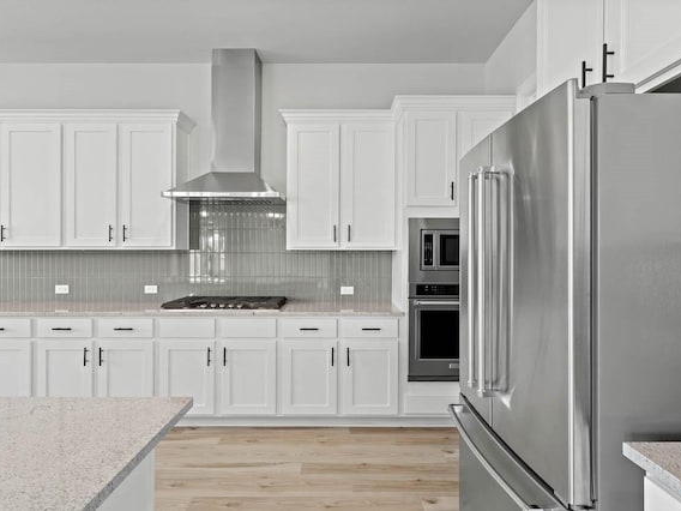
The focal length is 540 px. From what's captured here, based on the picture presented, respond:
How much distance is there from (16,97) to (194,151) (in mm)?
1557

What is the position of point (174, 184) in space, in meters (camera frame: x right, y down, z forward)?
(-1.28, -0.55, 4.17)

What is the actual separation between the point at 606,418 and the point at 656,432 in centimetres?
12

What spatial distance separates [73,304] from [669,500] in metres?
4.39

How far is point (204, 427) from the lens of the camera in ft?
13.0

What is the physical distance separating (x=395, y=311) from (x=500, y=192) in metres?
2.43

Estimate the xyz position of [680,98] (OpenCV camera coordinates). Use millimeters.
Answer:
(782, -360, 1259)

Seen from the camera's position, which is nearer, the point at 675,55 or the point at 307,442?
the point at 675,55

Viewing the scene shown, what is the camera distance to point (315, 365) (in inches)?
155

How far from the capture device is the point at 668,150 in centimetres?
126

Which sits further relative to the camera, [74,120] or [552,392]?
[74,120]

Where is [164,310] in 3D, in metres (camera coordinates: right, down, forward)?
(-1.28, 0.40, 3.92)

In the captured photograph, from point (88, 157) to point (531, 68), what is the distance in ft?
10.7

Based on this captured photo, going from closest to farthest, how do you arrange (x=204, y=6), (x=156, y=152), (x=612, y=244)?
(x=612, y=244), (x=204, y=6), (x=156, y=152)

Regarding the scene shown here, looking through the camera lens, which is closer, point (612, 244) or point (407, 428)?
point (612, 244)

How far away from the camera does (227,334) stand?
12.8 feet

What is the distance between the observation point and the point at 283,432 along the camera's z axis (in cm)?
385

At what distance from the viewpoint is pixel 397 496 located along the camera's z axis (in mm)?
2858

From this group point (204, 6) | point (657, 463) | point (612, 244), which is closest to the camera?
point (657, 463)

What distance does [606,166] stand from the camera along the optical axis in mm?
1268

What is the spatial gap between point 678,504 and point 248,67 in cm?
399

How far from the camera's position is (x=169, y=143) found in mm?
4162

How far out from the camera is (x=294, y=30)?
12.7 ft
